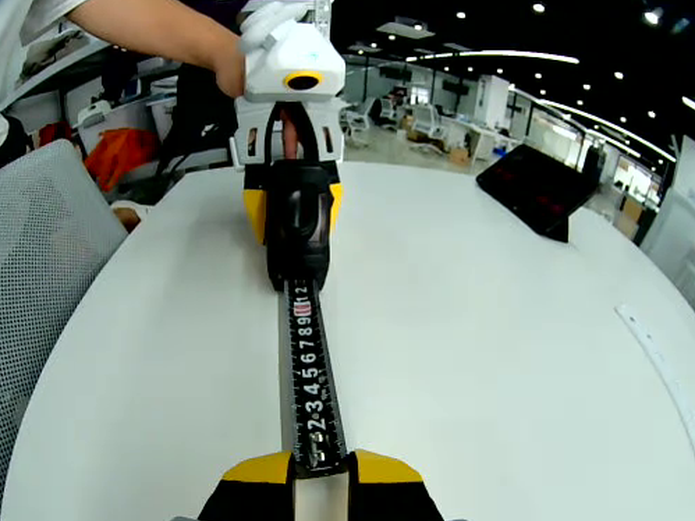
**For this image, determine the depth of pixel (312, 237). Roughly is fine. Write numbers in words.**
eight inches

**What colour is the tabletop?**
The tabletop is white.

**Compute the norm of the vector from the spot at (309, 394) to pixel (481, 500). Roughly is fine. Write numbers in words.**
four inches

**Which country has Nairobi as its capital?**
Kenya

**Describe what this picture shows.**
A tape measure with a black, numbered strip is stretched over a table between two grippers, one of them held by a person, with an office in the background.

**How far is the spot at (309, 394) from me, looking through this camera? Roughly is fine. Write numbers in words.**
five inches

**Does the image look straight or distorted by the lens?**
Distorted, with a curved wide-angle look

